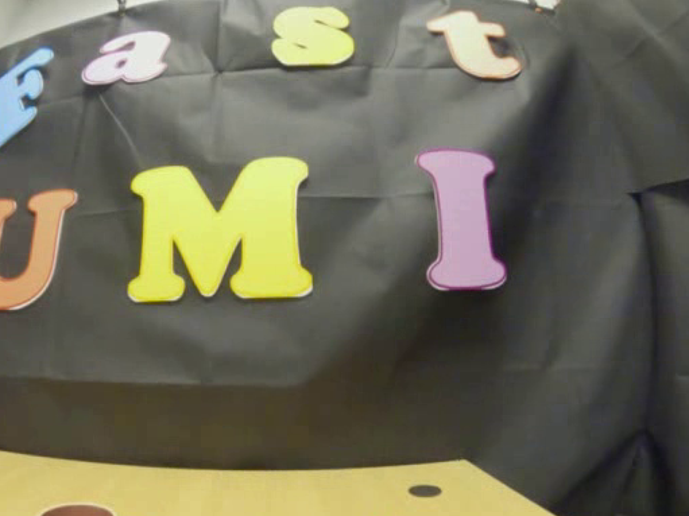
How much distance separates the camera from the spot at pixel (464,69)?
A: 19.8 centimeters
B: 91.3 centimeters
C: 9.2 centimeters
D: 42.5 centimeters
B
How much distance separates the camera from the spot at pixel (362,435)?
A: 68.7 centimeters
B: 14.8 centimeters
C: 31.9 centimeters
A
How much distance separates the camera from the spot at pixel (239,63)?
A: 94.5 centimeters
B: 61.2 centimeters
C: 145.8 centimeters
A
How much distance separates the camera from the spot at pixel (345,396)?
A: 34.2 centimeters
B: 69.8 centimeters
B
